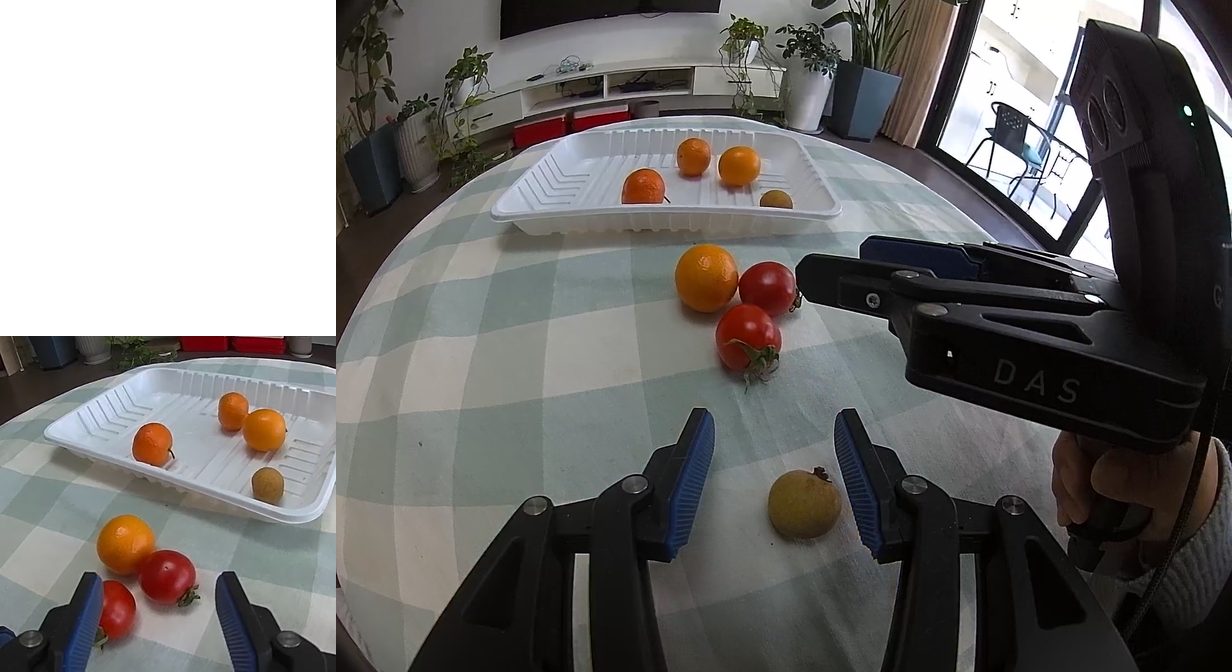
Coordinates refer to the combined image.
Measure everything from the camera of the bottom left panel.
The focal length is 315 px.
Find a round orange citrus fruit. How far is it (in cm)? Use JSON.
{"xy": [125, 543], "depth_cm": 18.5}
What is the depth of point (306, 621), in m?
0.15
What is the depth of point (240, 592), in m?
0.10
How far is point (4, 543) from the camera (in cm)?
24.1
